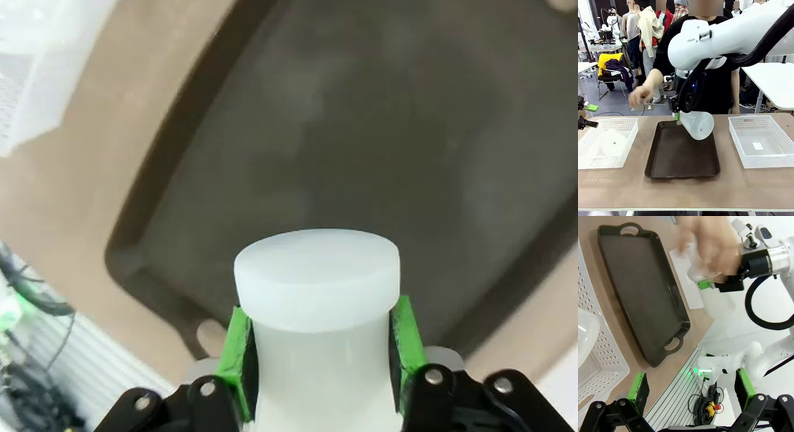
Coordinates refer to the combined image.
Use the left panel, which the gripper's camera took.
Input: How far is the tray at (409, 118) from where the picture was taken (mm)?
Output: 271 mm.
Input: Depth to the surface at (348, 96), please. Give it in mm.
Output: 275 mm.
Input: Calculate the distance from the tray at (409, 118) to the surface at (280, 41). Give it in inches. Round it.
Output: 4 in.
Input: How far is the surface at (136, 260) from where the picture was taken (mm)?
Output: 348 mm.
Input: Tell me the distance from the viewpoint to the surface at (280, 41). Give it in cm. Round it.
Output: 27 cm.
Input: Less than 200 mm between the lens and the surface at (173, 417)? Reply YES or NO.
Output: YES.
